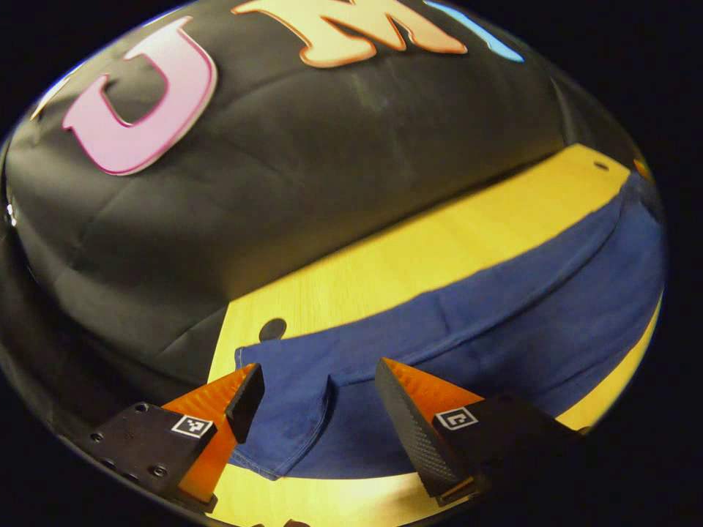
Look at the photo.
> Depth to the spot at 255,118, please. A rough figure will do. Answer in a sentence.
It's roughly 25 cm from the lens.
> Next: depth of the wooden table @ 404,257 minus depth of the jeans @ 477,322. A rough figure will do. Answer in a sentence.
The gap is 14 cm.
> How far off is the cuffs @ 279,410 from the wooden table @ 404,257? A rough figure will do. Answer in a sentence.
I get 30 cm.
> the depth at the cuffs @ 279,410? A rough figure will do. Tell me briefly.
About 21 cm from the camera.
> Find the real distance, not the image one, between the jeans @ 477,322 and the spot at 144,199. A rough figure will do. Tell me briefly.
approx 53 cm
> Determine the distance from the spot at 269,282 to the spot at 364,318. A rough figure will do. Answer in a sentence.
I get 26 cm.
> the depth at the spot at 345,235? A rough figure will do. Answer in a sentence.
The spot at 345,235 sits about 41 cm away.
